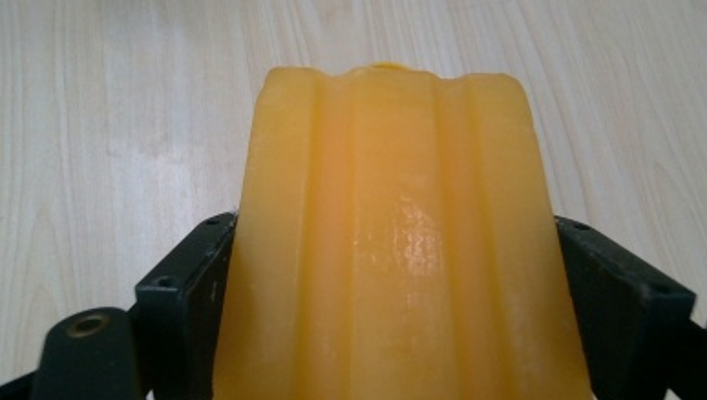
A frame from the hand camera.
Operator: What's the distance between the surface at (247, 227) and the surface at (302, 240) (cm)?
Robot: Roughly 1 cm.
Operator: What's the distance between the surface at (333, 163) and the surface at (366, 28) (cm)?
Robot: Roughly 20 cm.
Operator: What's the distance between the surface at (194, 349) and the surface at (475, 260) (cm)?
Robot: Roughly 5 cm.
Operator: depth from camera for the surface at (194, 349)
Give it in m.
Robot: About 0.07 m.
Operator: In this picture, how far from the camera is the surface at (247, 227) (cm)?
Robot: The surface at (247, 227) sits about 8 cm away.
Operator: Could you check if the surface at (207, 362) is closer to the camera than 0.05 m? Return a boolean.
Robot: false
